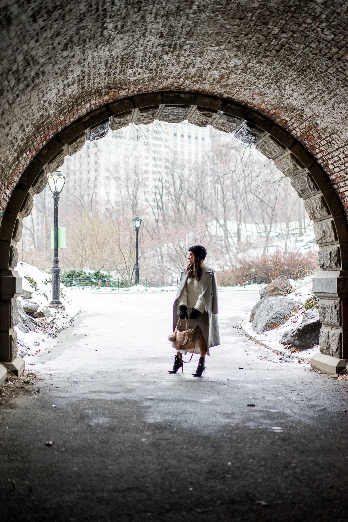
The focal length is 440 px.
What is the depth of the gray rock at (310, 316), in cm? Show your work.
Endpoints: (302, 320), (318, 313)
Physical span ≈ 37.6 cm
Apparent span = √((318 - 302)² + (320 - 313)²) = 17 px
Depth = focal length × physical span / apparent span = 440 × 37.6 / 17 = 973.2 cm
